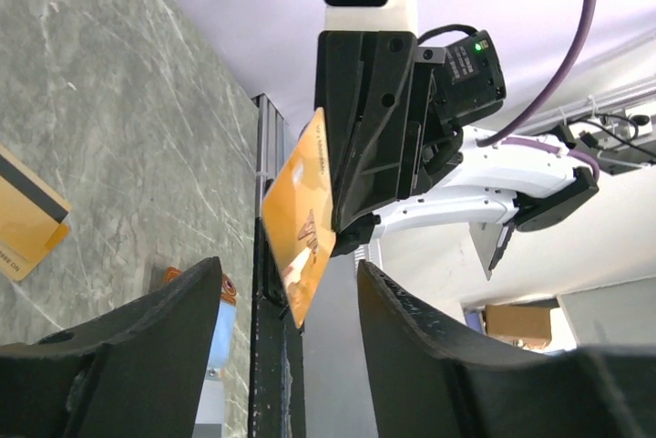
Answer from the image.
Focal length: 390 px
> How far do the arm's fingertips sit from the orange VIP card located at <298, 198> in centimetres?
2.7
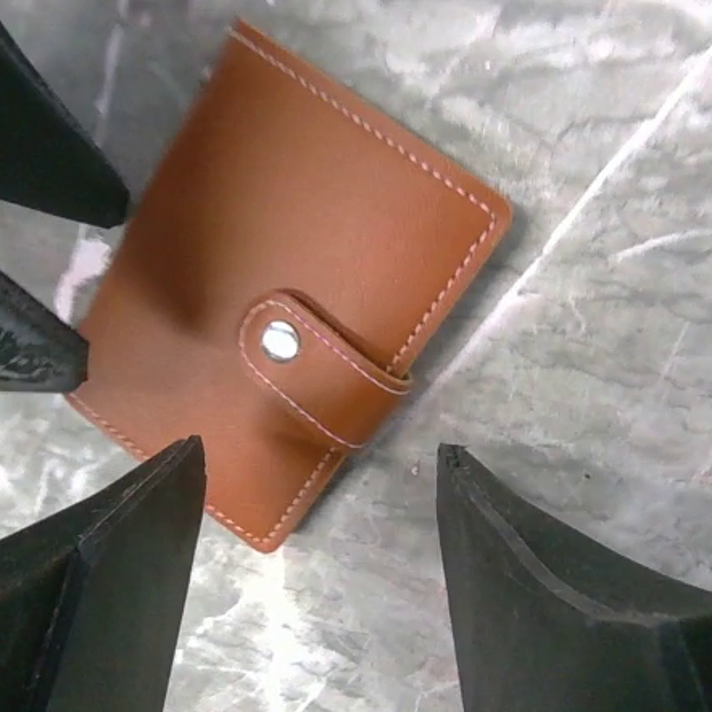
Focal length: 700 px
> How far do the arm's fingertips sit from the tan-brown leather folding card holder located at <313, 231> in centimetres?
5.0
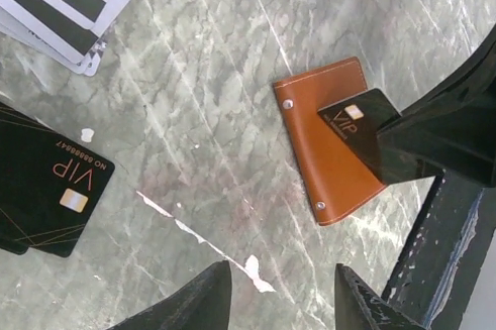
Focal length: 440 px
> How far do the arm's fingertips sit from the brown cover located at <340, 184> in centimetres?
17.8
